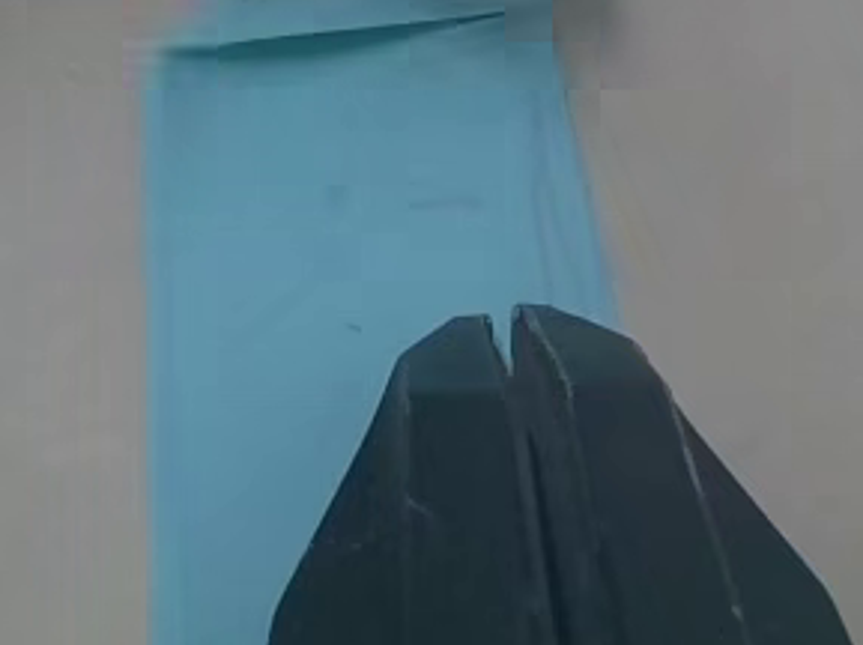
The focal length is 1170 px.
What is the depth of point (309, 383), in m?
0.109
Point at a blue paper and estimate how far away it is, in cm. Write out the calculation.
Location: (359, 156)
Edges: (151, 311), (611, 306)
Size in the image = √((611 - 151)² + (311 - 306)²) = 460 px
Actual size ≈ 4.5 cm
Depth = focal length · actual size / size in the image = 1170 · 4.5 / 460 = 11.4 cm
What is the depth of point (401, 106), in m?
0.123
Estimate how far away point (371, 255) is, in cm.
11.6
